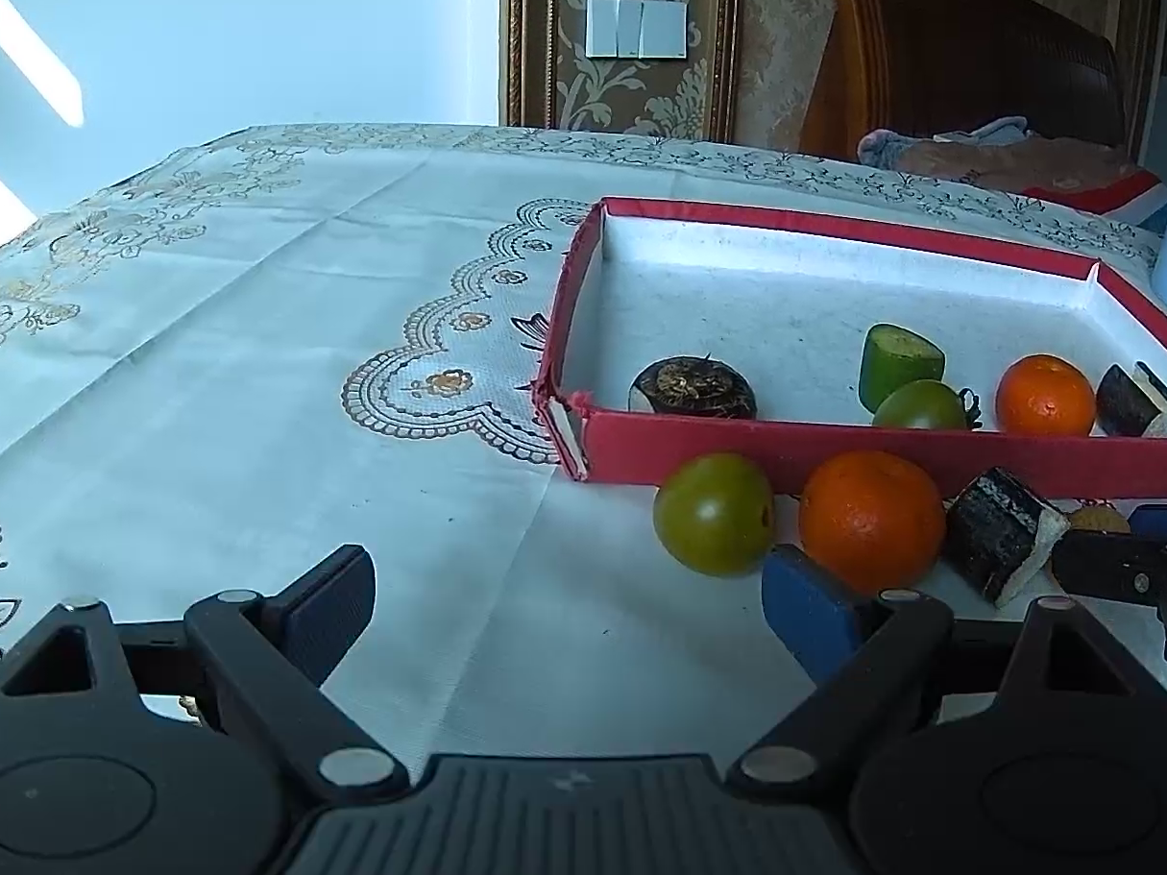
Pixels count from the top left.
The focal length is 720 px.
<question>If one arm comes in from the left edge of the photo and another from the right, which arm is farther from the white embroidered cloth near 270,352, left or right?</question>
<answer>right</answer>
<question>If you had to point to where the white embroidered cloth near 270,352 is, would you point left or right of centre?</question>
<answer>left</answer>
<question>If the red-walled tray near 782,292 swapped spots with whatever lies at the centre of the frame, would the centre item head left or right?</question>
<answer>right</answer>
